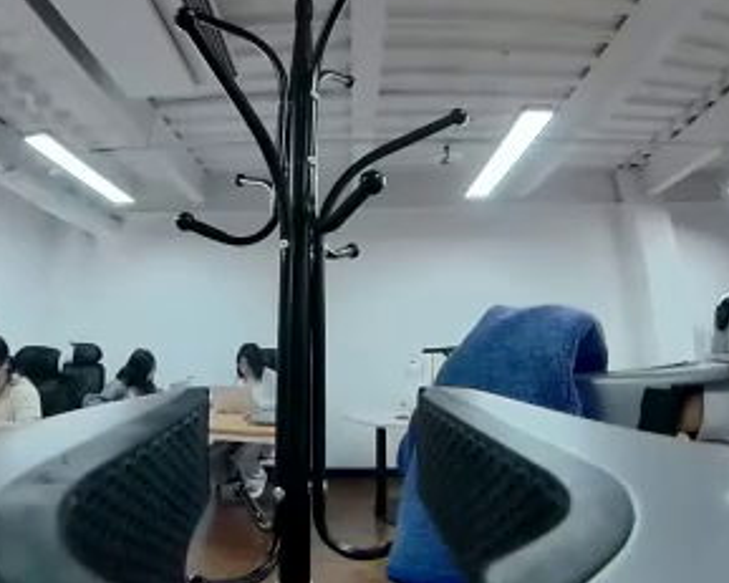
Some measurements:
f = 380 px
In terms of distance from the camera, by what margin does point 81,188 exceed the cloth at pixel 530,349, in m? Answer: 2.88
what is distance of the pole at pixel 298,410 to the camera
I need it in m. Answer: 0.35
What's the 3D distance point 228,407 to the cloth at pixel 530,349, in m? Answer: 2.58
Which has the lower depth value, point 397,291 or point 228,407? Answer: point 228,407
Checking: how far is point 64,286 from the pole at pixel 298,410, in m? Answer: 4.51
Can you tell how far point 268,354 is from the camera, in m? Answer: 3.38
